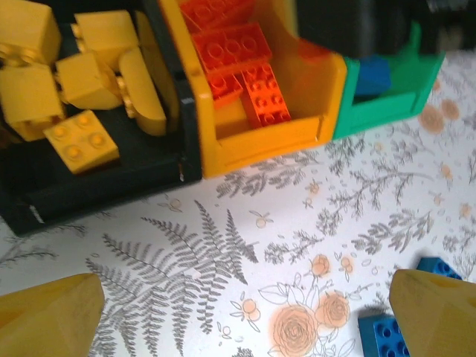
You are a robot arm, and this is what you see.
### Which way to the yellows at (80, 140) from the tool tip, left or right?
Left

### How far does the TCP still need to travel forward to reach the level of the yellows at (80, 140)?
10.7 centimetres

